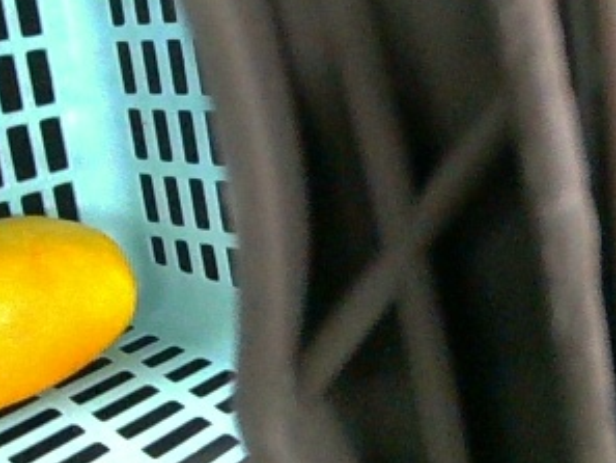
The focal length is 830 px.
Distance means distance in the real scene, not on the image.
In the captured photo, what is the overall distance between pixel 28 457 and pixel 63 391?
0.032m

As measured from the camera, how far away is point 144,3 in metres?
0.309

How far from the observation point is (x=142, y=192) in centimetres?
33.8

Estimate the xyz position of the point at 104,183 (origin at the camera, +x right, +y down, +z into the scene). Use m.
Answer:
(-0.081, -0.020, 0.344)

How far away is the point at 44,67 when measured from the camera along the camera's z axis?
328 millimetres

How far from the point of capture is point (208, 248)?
31.8 centimetres

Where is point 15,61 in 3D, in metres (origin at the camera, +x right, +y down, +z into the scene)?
(-0.110, -0.065, 0.321)

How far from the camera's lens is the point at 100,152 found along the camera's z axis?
34.2cm

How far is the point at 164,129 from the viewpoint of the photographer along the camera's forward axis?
0.319 meters

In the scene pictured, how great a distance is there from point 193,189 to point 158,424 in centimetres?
8.4

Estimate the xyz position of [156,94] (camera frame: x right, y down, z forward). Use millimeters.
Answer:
(-57, -52, 317)

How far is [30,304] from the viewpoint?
284mm

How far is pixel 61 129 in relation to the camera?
0.338 meters

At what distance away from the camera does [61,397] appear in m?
0.304
